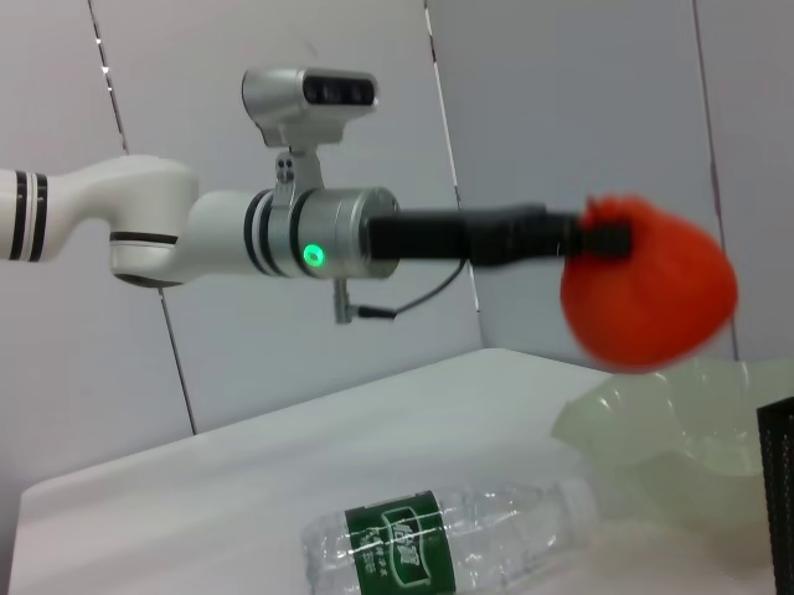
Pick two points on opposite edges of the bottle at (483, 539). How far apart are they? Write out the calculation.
True span ≈ 17.0 cm
Opposite edges: (304, 555), (588, 530)
Apparent span = √((588 - 304)² + (555 - 530)²) = 285 px
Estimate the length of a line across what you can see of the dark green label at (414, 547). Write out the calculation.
True span ≈ 5.3 cm
Opposite edges: (355, 560), (446, 541)
Apparent span = √((446 - 355)² + (560 - 541)²) = 93 px
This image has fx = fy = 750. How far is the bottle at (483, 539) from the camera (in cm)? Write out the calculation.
Distance from the camera = focal length · true span / apparent span = 750 · 17.0 / 285 = 44.7 cm
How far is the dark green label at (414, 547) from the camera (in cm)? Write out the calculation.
Distance from the camera = focal length · true span / apparent span = 750 · 5.3 / 93 = 42.7 cm
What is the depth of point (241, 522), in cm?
61.6
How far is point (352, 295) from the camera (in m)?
0.975
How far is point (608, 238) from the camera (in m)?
0.413
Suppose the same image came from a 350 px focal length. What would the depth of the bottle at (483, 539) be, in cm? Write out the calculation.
Distance from the camera = focal length · true span / apparent span = 350 · 17.0 / 285 = 20.9 cm
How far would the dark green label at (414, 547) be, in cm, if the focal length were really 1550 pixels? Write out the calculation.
Distance from the camera = focal length · true span / apparent span = 1550 · 5.3 / 93 = 88.3 cm
